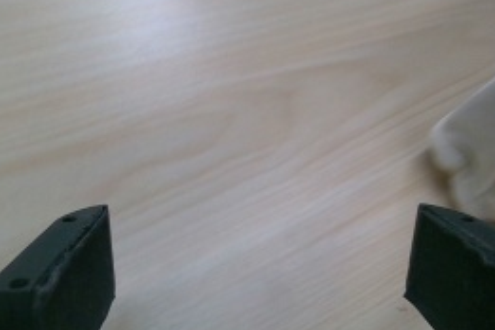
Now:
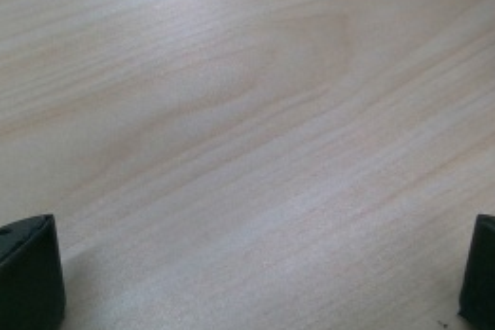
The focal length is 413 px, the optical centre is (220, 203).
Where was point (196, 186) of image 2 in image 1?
[164, 225]
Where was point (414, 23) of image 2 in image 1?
[342, 102]
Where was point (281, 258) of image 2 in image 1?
[229, 285]
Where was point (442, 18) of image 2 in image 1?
[364, 99]
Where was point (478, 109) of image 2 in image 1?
[385, 174]
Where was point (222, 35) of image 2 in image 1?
[191, 100]
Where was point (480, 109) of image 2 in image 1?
[387, 174]
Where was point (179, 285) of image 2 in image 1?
[148, 303]
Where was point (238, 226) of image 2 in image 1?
[196, 258]
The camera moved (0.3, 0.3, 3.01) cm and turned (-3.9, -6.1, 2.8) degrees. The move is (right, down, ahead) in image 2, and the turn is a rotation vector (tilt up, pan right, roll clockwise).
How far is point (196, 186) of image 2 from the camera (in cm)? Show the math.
Match in image 1: (164, 225)
Lens distortion: small
With the camera's turn undone = (164, 225) rotated by (3.9, 6.1, -2.8) degrees = (209, 198)
Disparity in x = 209 − 196 = 13 px
Pixels from centre = 209 − 220 = -11 px
Depth = (focal length × move right − pixels from centre × move ahead) / disparity = (413 × 0.3 − (-11) × 3.01) / 13 = (123.9 − (-33.11)) / 13 = 157.01 / 13 = 12.1 cm
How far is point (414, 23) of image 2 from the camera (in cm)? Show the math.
Match in image 1: (342, 102)
Lens distortion: small
With the camera's turn undone = (342, 102) rotated by (3.9, 6.1, -2.8) degrees = (388, 60)
Disparity in y = 60 − 23 = 37 px
Pixels from centre = 60 − 203 = -143 px
Depth = (focal length × move down − pixels from centre × move ahead) / disparity = (413 × 0.3 − (-143) × 3.01) / 37 = (123.9 − (-430.43)) / 37 = 554.33 / 37 = 15.0 cm
